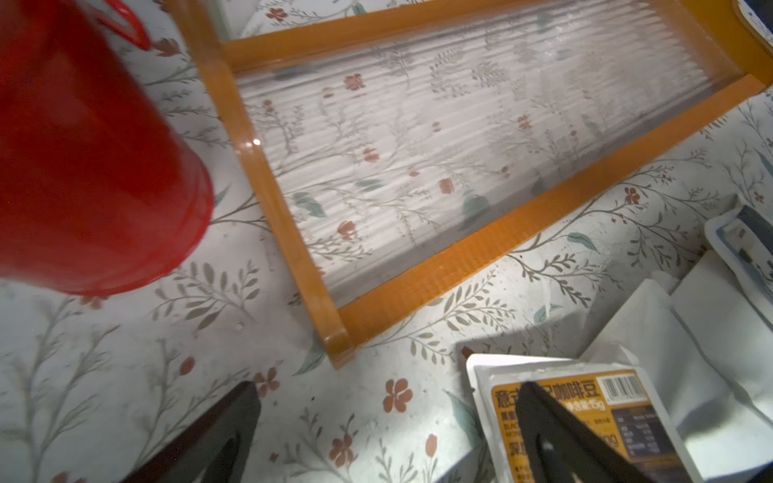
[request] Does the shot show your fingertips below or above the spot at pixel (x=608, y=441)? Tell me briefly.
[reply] The fingertips appear above the spot at pixel (x=608, y=441) in the shot.
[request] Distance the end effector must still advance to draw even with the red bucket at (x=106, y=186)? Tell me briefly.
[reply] 1.2 inches in the pointing direction.
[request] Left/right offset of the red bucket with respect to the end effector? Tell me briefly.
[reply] 3.8 inches to the left, more or less.
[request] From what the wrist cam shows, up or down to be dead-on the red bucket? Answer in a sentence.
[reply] That's a move up.
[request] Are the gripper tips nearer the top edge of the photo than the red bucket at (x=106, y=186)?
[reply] No.
